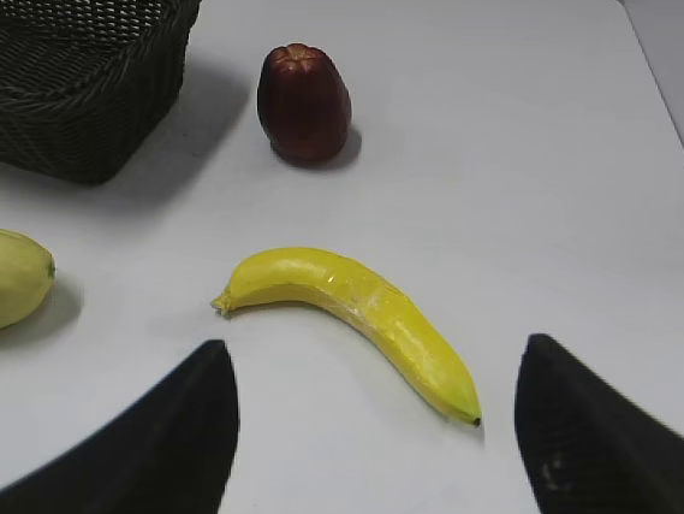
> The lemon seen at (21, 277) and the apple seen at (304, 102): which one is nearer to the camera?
lemon
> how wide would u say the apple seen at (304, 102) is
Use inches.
2.7
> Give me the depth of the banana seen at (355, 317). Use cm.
35.8
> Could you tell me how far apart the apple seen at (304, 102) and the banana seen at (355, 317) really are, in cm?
16.2
